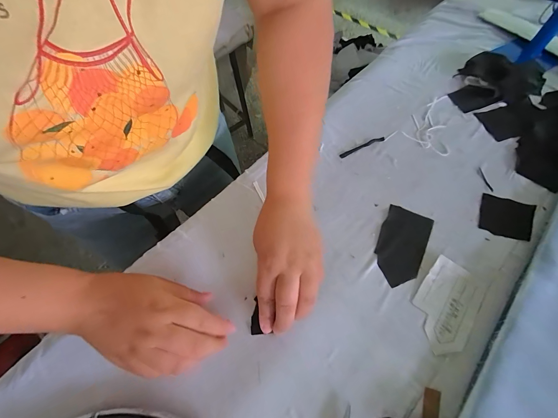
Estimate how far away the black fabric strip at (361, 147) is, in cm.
40.1
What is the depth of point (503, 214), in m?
0.334
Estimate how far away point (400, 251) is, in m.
0.329
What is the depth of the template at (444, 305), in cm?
29.3
